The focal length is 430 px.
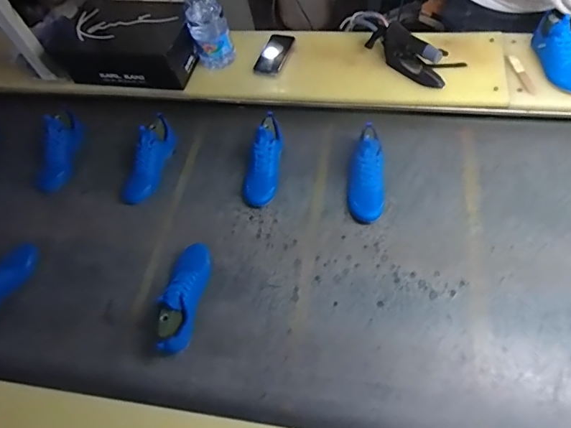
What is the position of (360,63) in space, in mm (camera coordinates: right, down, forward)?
(206, -410, 1172)

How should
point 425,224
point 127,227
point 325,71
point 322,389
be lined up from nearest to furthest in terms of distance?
point 322,389
point 425,224
point 127,227
point 325,71

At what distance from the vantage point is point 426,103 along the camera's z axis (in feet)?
3.582

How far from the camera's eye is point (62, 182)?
1195 mm

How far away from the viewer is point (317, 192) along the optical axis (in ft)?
3.373

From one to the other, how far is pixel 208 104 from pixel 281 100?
0.675 feet

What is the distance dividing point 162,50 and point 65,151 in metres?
0.369

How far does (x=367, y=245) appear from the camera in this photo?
0.939 metres

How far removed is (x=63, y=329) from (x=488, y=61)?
1.209 m

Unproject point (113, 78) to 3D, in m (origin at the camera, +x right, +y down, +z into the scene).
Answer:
(-0.469, -0.371, 1.229)

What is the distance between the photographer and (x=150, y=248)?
1047mm

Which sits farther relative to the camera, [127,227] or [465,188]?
[127,227]

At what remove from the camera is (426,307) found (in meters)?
0.850

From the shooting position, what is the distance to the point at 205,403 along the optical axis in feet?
2.792

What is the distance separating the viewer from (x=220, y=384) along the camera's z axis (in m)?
0.862

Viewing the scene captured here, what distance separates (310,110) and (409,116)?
259 millimetres

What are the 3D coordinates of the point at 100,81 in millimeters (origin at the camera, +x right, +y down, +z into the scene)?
(-513, -370, 1258)

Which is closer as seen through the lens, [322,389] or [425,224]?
[322,389]

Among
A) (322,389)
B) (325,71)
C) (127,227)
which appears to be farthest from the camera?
(325,71)

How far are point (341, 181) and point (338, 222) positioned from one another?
0.109 m

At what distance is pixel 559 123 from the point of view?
3.348 ft

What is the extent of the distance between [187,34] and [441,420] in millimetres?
1078
